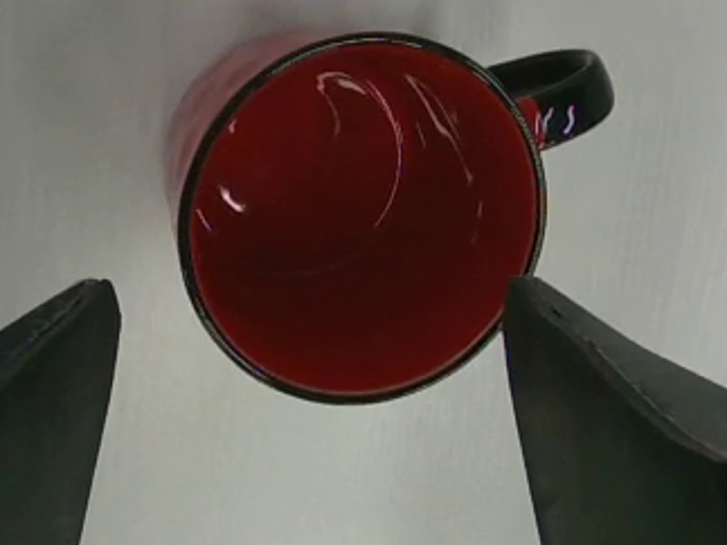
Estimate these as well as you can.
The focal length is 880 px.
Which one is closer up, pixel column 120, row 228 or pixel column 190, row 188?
pixel column 190, row 188
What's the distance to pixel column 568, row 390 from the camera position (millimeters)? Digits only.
115
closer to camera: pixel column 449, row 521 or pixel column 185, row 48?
pixel column 185, row 48
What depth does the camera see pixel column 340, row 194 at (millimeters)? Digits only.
275
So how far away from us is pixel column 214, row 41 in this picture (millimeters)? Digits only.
265
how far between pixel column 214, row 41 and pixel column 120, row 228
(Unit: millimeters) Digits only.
66
